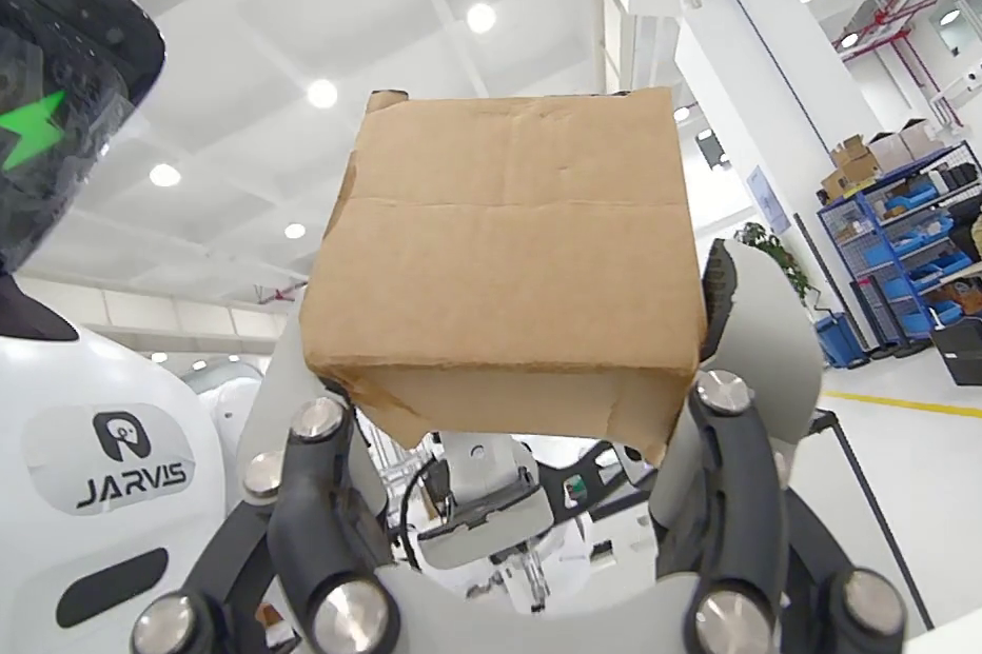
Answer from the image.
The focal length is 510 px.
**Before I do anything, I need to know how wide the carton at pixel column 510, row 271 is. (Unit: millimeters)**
Roughly 80 mm.

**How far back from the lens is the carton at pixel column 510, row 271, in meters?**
0.107 m from the camera.

